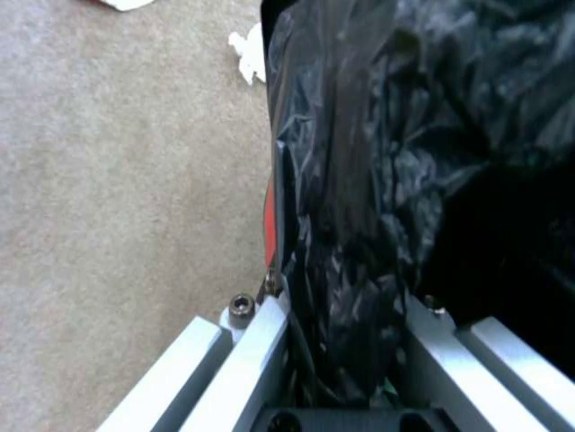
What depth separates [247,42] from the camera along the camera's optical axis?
467mm

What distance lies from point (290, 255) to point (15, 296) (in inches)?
14.18

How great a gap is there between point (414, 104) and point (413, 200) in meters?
0.016

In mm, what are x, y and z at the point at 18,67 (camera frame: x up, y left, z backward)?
(147, 361, -383)

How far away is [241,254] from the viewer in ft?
1.227

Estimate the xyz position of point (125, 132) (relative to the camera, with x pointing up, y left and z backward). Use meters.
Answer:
(0.084, 0.221, -0.391)

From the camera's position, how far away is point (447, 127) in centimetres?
6.5

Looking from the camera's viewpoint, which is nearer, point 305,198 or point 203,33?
point 305,198

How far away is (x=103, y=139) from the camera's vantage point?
0.379 meters

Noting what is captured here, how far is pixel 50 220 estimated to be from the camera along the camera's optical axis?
1.081 feet

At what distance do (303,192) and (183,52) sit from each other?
46.1 centimetres

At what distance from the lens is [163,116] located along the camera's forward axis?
1.357 feet

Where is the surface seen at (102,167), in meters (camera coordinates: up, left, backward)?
(0.045, 0.237, -0.366)

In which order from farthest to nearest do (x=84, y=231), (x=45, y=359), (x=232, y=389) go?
(x=84, y=231) > (x=45, y=359) > (x=232, y=389)

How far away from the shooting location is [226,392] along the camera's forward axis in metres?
0.065

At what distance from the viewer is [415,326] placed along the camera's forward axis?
80 mm

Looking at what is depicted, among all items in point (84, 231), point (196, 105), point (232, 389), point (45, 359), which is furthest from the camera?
point (196, 105)

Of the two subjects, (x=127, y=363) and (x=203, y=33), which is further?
(x=203, y=33)

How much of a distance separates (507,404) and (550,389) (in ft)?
0.039

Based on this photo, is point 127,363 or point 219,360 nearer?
point 219,360

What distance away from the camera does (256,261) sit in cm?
37.6

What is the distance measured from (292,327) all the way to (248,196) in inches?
12.99

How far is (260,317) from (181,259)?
11.65 inches
